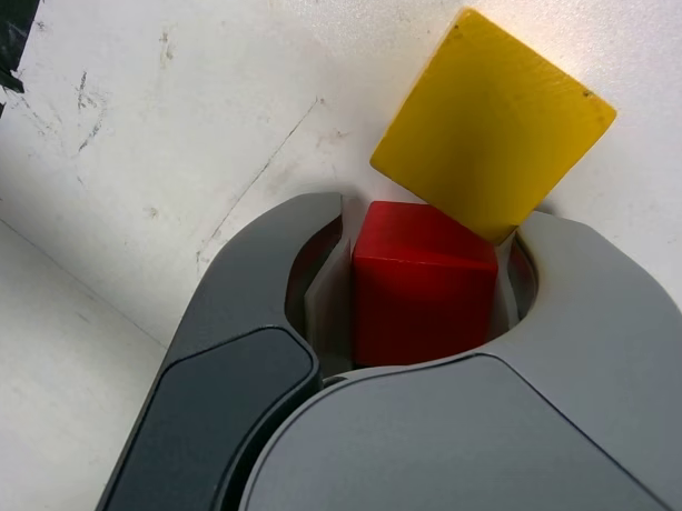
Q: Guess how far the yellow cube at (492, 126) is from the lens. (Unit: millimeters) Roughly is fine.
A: 97 mm.
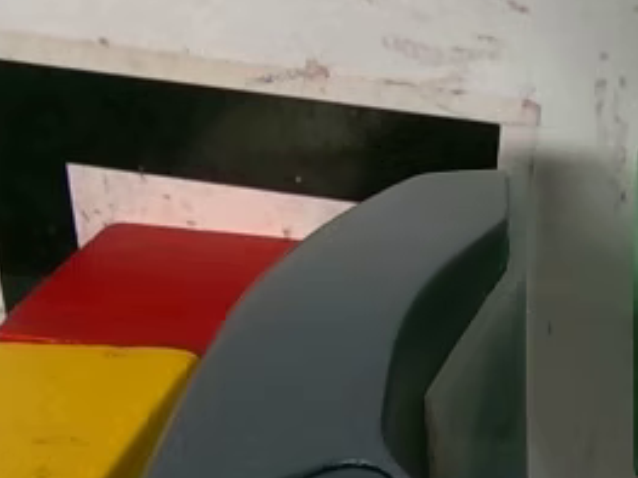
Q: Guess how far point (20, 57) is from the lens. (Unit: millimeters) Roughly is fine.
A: 182 mm.
